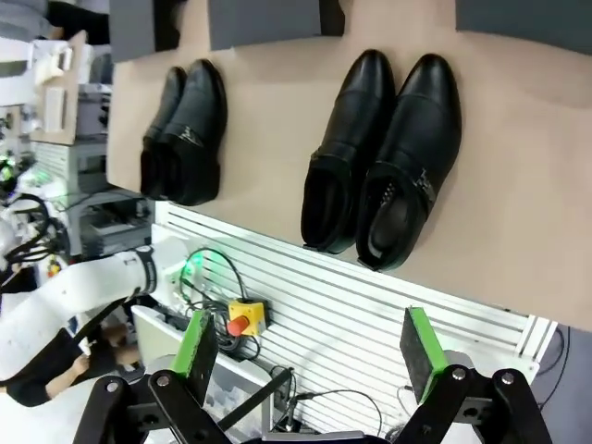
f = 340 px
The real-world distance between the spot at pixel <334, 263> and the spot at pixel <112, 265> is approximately 20.7 inches.
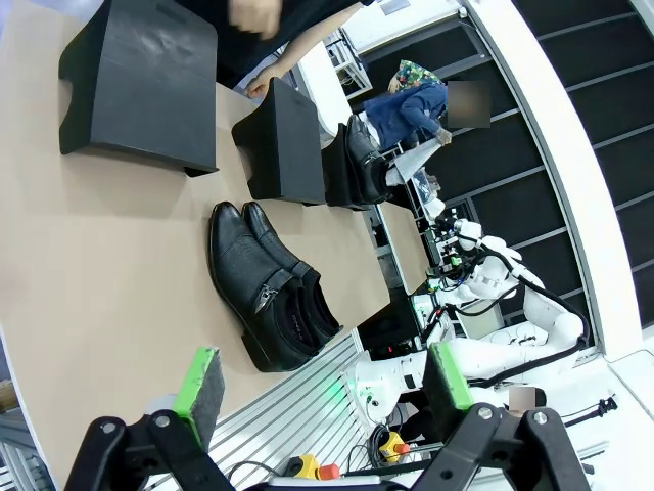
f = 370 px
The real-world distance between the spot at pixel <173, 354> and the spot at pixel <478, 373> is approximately 32.2 inches.
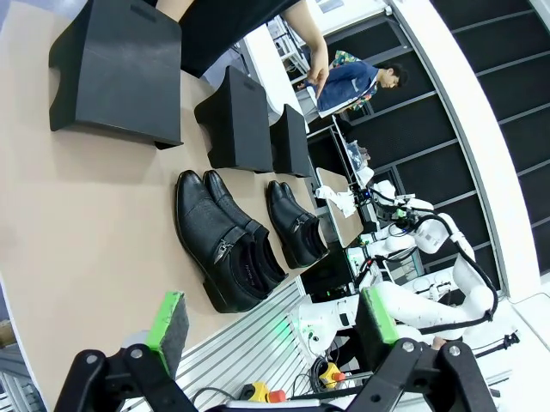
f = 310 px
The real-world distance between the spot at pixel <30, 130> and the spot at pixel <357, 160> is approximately 189.5 inches.
